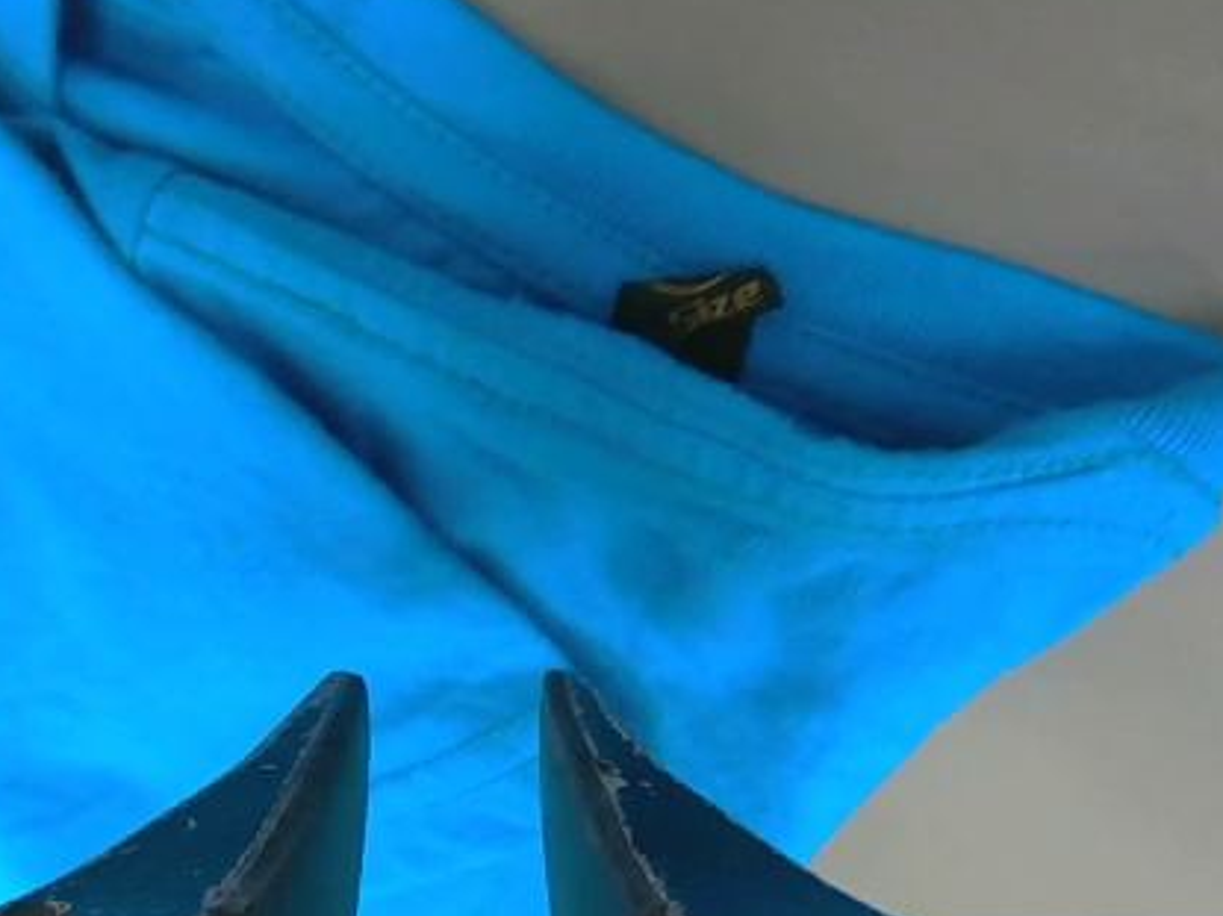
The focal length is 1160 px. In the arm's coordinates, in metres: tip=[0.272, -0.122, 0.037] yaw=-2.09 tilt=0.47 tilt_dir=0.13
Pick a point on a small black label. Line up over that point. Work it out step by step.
Small black label: pixel (691, 313)
Going straight down, the gripper lands at: (489, 619)
Gap right in the image: about 0.024 m
Gap up in the image: about 0.047 m
Image right, in the arm's axes = (cos(yaw), sin(yaw)) = (cos(-2.09), sin(-2.09)) = (-0.496, -0.868)
Image up, in the arm's axes = (-sin(yaw), cos(yaw)) = (0.868, -0.496)
Move = gap right * image right + gap up * image up = 0.024 * (-0.496, -0.868) + 0.047 * (0.868, -0.496) = (0.029, -0.044) m
Goal = tip + move = (0.272, -0.122) + (0.029, -0.044) = (0.301, -0.166) m
Distance to move = sqrt(0.029^2 + (-0.044)^2) = 0.053 m
Lined up already (within 0.02 m)? 0.053 >= 0.02, so no
